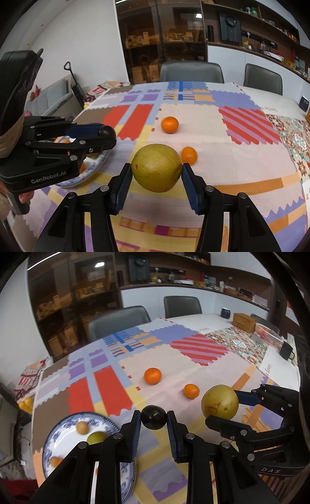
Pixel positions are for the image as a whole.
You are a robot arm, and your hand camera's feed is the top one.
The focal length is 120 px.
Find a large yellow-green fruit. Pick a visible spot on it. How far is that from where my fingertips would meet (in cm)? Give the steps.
Where the fingertips would meet: at (157, 166), depth ≈ 12.9 cm
Large yellow-green fruit: at (156, 170), depth ≈ 9.1 cm
Ahead = object depth - fingertip depth = 9.1 - 12.9 = -3.8 cm
Right of the fingertips ≈ -0.1 cm
Down from the fingertips ≈ -0.8 cm
Total distance = sqrt(ahead^2 + right^2 + down^2) = sqrt((-3.8)^2 + (-0.1)^2 + (-0.8)^2) = 3.9 cm
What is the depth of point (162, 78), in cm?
62.4
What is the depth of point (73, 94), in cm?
159.5
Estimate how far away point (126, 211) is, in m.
0.152
